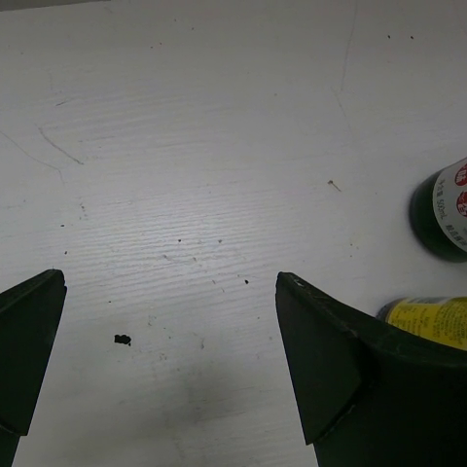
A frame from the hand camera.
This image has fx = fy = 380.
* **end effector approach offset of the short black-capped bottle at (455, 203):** 0.074 m
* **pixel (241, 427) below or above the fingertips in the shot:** Below
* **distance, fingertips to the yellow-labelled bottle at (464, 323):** 0.140 m
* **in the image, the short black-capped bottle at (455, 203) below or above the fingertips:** Above
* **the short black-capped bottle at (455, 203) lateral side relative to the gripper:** Right
